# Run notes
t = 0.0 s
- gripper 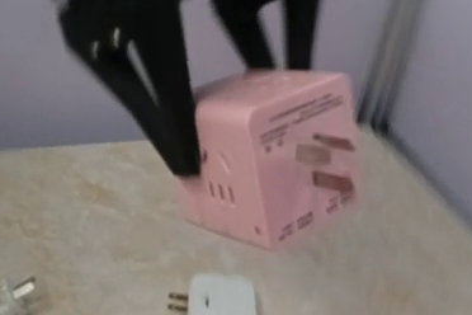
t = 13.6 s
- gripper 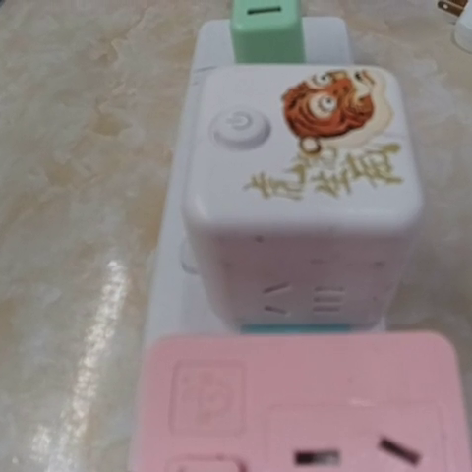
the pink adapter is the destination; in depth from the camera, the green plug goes closer
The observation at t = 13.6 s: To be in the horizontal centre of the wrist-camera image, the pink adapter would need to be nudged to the left.
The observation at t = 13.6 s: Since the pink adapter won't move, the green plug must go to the right in the image to meet it.
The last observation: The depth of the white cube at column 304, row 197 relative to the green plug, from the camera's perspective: closer.
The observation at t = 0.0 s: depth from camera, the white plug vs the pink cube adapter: farther
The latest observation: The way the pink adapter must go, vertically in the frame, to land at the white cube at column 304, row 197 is up.
